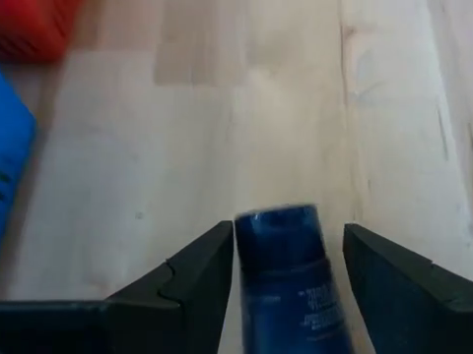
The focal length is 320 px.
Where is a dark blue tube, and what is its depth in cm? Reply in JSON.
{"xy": [281, 270], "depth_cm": 9.6}
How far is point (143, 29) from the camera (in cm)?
15.9
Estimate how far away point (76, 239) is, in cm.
12.5
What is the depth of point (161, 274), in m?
0.068
